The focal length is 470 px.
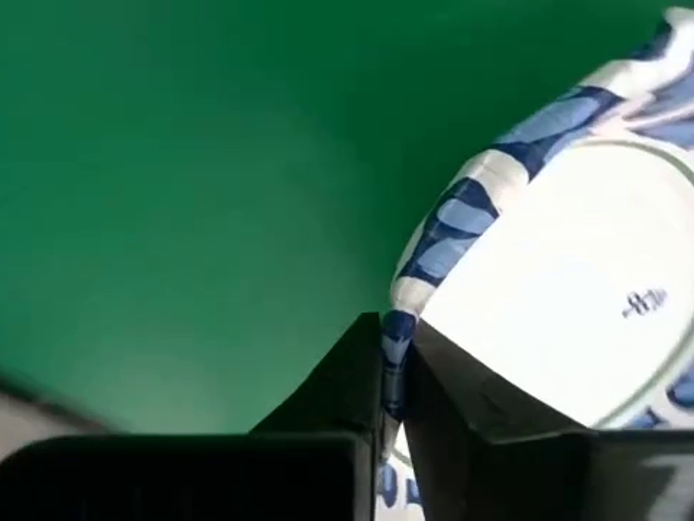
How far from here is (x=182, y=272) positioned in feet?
0.64

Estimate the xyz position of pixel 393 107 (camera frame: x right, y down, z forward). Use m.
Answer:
(0.015, -0.049, 0.151)

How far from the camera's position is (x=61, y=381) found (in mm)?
238

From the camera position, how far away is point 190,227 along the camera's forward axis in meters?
0.18

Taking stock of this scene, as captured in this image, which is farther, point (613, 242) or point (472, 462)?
point (613, 242)

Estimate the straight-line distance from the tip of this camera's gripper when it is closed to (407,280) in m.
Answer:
0.02

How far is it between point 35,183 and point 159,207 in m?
0.04

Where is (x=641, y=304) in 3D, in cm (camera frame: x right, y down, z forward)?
(9.3, 1.4, 14.6)

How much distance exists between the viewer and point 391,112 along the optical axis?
152 mm

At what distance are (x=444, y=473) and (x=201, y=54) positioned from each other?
13.4cm

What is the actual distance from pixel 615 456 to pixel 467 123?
0.13m

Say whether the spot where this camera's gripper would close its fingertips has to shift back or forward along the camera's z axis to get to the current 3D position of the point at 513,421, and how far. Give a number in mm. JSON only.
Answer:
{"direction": "back", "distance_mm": 48}

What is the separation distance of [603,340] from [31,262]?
219mm

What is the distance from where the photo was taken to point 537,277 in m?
0.14

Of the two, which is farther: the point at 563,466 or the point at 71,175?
the point at 71,175

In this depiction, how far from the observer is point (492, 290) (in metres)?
0.14

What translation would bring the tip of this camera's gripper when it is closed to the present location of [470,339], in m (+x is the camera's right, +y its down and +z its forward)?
(0.024, 0.004, 0.031)

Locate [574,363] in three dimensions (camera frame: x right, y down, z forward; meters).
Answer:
(0.074, 0.033, 0.151)

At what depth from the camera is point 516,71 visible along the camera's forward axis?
142mm

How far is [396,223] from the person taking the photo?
0.17m

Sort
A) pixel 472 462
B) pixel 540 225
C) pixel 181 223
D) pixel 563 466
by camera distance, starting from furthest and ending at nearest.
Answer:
pixel 181 223, pixel 540 225, pixel 472 462, pixel 563 466

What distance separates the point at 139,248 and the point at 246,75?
0.08 metres

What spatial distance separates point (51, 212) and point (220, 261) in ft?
0.21

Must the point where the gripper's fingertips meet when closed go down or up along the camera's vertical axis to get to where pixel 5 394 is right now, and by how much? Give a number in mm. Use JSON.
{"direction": "down", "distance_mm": 50}

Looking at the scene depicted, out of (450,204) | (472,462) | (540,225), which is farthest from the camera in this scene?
(540,225)

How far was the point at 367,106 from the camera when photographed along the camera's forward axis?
0.15 meters
